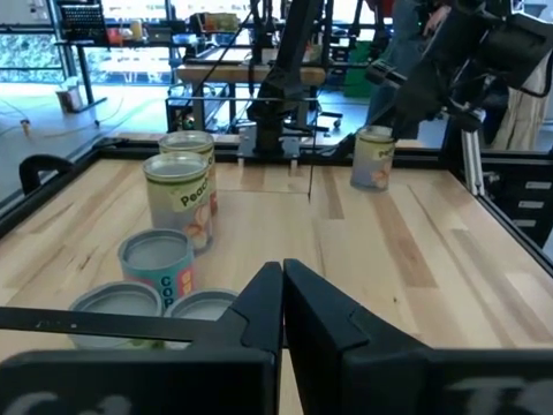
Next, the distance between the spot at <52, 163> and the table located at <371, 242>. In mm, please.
About 571 millimetres, straight-line.
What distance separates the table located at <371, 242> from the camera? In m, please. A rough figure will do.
Close to 0.53 metres.
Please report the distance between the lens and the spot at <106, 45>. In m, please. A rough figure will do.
It's about 3.53 metres away.
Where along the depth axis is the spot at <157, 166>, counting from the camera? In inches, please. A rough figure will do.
Roughly 15 inches.
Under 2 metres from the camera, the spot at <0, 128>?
No
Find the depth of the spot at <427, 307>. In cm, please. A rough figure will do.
Around 42 centimetres.
